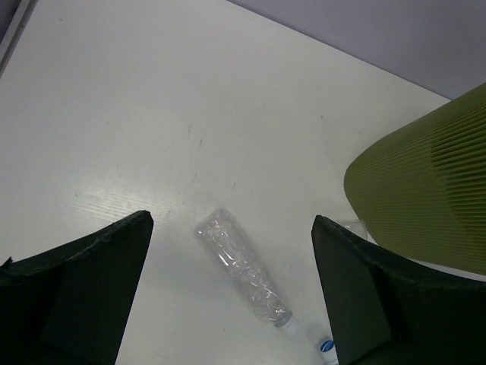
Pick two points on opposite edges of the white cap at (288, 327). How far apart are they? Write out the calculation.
Physical size ≈ 2.9 cm
Opposite edges: (283, 332), (297, 321)
Size in the image = √((297 - 283)² + (332 - 321)²) = 18 px
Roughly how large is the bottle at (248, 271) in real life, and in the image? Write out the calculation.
Physical size ≈ 22.9 cm
Opposite edges: (208, 217), (294, 332)
Size in the image = √((294 - 208)² + (332 - 217)²) = 144 px
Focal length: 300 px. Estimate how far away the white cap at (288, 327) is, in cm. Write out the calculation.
Depth = focal length · physical size / size in the image = 300 · 2.9 / 18 = 48.3 cm
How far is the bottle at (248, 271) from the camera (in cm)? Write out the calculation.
Depth = focal length · physical size / size in the image = 300 · 22.9 / 144 = 47.7 cm
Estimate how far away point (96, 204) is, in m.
0.43
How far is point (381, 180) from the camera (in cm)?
42.8
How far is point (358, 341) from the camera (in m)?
0.09
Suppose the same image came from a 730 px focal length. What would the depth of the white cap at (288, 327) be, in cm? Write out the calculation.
Depth = focal length · physical size / size in the image = 730 · 2.9 / 18 = 117.6 cm
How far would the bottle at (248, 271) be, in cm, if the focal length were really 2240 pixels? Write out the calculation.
Depth = focal length · physical size / size in the image = 2240 · 22.9 / 144 = 356.2 cm
